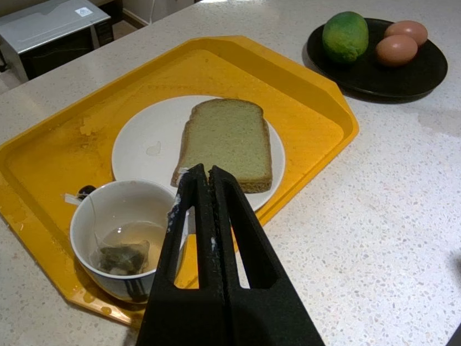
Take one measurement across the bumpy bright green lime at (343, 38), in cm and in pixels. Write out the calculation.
Physical size ~ 6.3 cm
Edge pixels: (321, 38), (368, 38)
Size in the image = 368 - 321 = 47 px
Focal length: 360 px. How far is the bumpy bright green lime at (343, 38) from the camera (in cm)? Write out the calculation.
Distance = focal length * physical size / size in the image = 360 * 6.3 / 47 = 48.3 cm
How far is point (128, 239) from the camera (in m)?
0.330
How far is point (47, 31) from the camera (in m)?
1.634
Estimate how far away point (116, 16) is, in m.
2.209
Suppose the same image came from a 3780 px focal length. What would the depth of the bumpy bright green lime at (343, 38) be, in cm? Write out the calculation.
Distance = focal length * physical size / size in the image = 3780 * 6.3 / 47 = 506.7 cm
